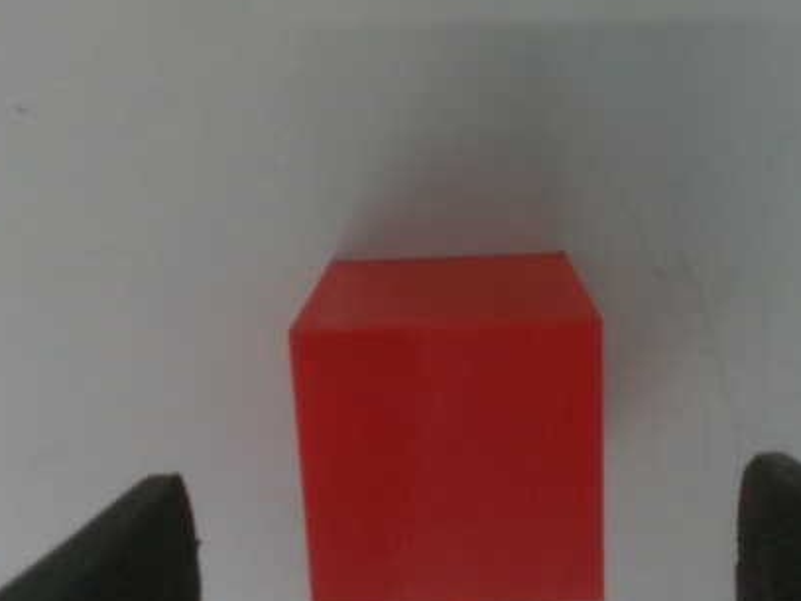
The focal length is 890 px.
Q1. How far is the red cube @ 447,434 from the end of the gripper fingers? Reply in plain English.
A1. Right now, the red cube @ 447,434 is 2.7 centimeters from the gripper tips.

